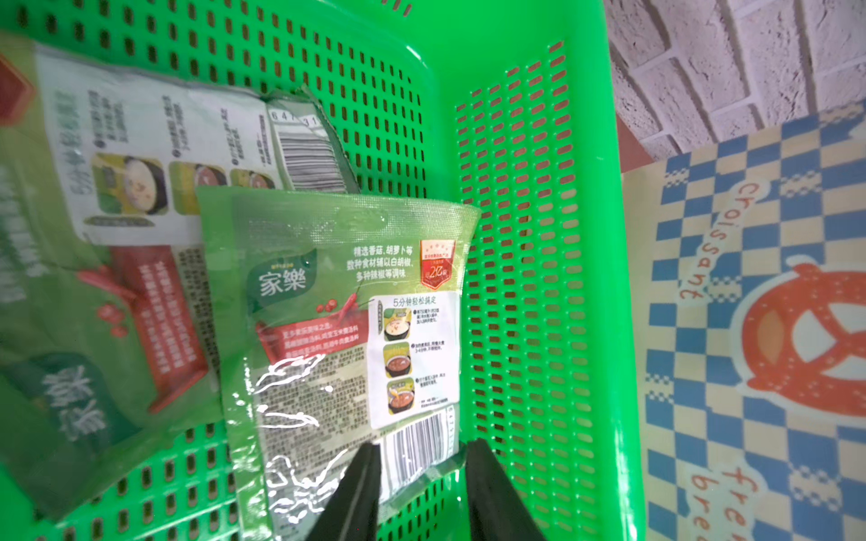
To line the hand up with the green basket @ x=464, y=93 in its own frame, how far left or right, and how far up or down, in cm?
The gripper should go 2.4 centimeters to the right and 9.9 centimeters up.
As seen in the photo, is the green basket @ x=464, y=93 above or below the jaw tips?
The green basket @ x=464, y=93 appears above the jaw tips in the photo.
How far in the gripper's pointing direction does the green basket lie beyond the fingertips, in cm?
Estimated 15.6 centimeters.
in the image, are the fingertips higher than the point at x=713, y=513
Yes.
